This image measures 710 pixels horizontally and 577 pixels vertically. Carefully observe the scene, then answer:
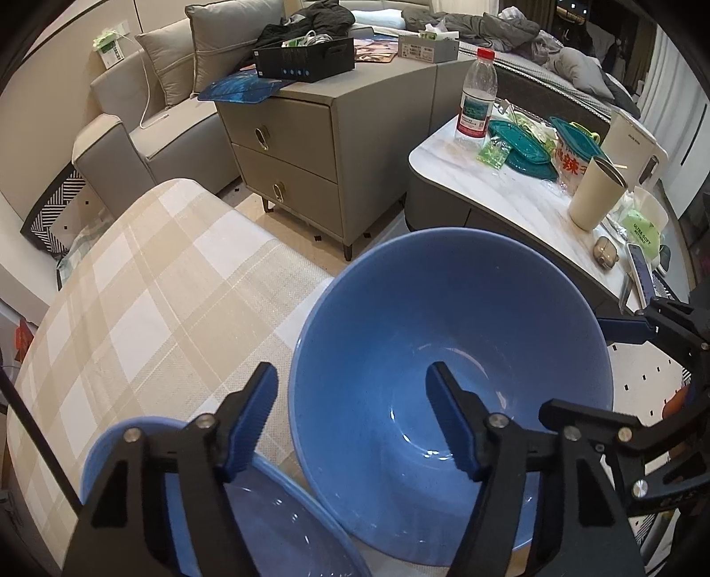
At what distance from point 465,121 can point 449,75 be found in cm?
26.1

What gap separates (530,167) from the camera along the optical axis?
445 millimetres

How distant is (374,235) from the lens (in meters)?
0.813

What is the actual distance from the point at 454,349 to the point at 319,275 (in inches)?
4.93

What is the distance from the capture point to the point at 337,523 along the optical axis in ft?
0.235

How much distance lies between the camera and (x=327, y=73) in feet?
1.225

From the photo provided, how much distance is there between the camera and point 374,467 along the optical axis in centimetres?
11.9

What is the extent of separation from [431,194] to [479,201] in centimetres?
8.8

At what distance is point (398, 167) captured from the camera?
612mm

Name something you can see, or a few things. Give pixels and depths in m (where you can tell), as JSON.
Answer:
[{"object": "marble side table", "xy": [502, 195], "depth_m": 0.400}, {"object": "checked tablecloth", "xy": [147, 302], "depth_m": 0.226}, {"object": "large blue bowl", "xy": [392, 333], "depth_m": 0.159}, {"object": "grey drawer cabinet", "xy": [306, 151], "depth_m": 0.469}, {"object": "water bottle", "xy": [477, 98]}]

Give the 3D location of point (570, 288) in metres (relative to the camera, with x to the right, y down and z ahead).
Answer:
(0.125, -0.003, 0.120)

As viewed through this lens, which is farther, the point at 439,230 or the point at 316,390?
the point at 439,230

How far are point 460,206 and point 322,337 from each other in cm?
39.7

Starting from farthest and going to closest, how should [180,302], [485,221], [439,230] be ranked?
1. [485,221]
2. [180,302]
3. [439,230]

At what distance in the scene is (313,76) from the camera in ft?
1.179

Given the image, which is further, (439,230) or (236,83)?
(236,83)

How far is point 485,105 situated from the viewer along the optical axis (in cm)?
36.9

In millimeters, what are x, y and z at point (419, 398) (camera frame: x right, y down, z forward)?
(42, 65, 158)
